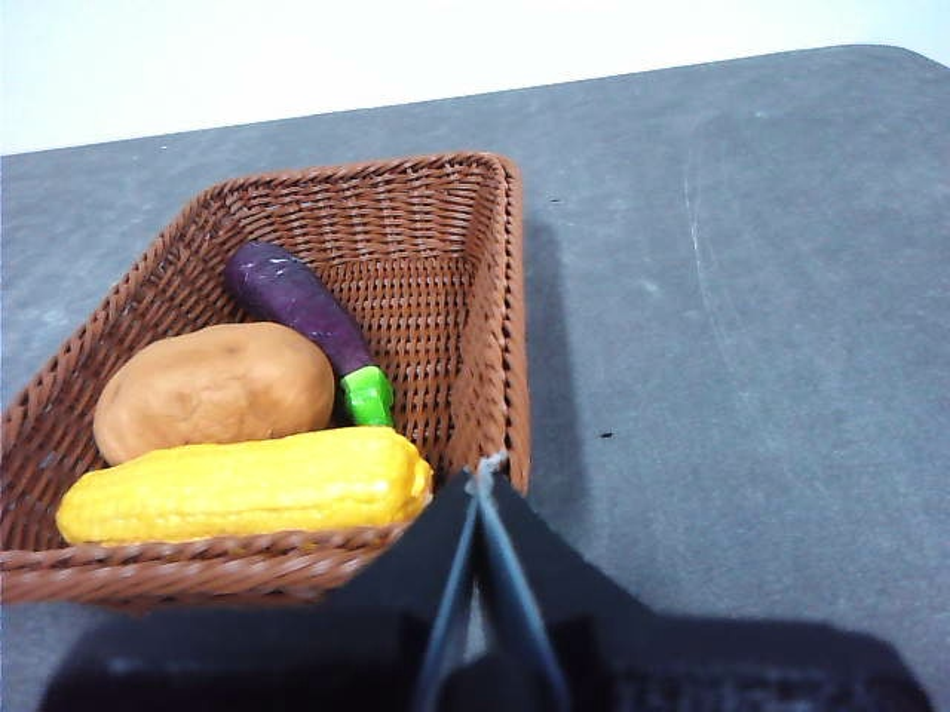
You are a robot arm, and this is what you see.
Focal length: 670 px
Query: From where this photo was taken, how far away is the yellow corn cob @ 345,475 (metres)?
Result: The camera sees the yellow corn cob @ 345,475 at a depth of 0.218 metres.
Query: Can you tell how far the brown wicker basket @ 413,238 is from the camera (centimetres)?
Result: The distance from the camera to the brown wicker basket @ 413,238 is 40.7 centimetres.
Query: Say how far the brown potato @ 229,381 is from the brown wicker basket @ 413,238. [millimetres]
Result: A string stretched from the brown potato @ 229,381 to the brown wicker basket @ 413,238 would measure 188 millimetres.
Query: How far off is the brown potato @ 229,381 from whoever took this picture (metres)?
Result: The brown potato @ 229,381 is at a depth of 0.244 metres.
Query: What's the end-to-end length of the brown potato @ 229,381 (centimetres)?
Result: Lengthwise, the brown potato @ 229,381 comes in at around 8.6 centimetres.
